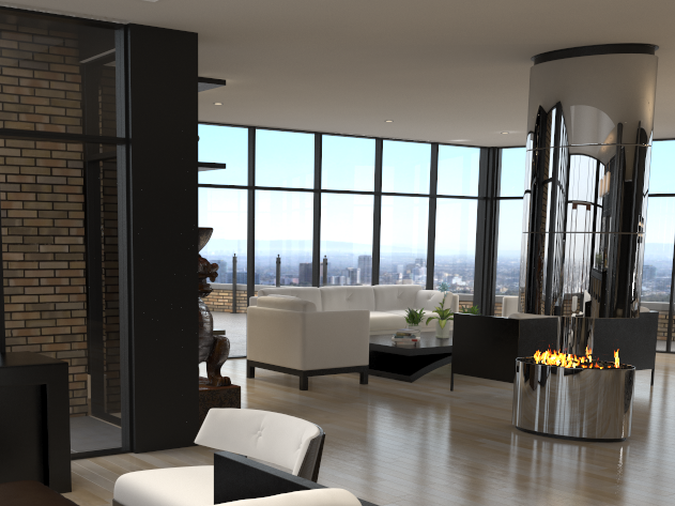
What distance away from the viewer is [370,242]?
1263 cm

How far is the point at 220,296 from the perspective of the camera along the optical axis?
442 inches

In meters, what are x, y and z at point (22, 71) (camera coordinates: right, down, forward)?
(-1.88, -1.08, 5.73)

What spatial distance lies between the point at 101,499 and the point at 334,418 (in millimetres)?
2839

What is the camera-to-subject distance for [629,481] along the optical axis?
18.6 feet

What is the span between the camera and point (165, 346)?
20.4 feet

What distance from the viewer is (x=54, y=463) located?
16.5 ft

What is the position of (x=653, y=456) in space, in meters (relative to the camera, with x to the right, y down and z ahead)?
(2.12, 1.37, 6.41)

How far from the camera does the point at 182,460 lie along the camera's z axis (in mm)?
5924

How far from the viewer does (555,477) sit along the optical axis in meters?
5.74

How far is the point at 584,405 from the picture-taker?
268 inches

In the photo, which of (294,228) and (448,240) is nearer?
(294,228)

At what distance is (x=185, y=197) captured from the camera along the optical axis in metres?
6.30

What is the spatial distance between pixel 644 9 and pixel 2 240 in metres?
3.98

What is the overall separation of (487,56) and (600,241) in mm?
1576

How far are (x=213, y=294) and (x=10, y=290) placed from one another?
5513 mm

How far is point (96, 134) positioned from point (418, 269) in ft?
25.2

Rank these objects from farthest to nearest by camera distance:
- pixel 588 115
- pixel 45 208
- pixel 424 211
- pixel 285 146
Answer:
pixel 424 211 → pixel 285 146 → pixel 588 115 → pixel 45 208

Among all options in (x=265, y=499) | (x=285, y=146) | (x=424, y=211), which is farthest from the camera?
(x=424, y=211)

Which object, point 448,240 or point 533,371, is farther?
point 448,240

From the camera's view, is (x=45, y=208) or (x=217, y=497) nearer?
(x=217, y=497)

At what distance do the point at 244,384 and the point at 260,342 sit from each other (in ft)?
1.58

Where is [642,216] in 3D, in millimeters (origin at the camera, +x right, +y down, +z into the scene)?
(2103, -232, 6840)
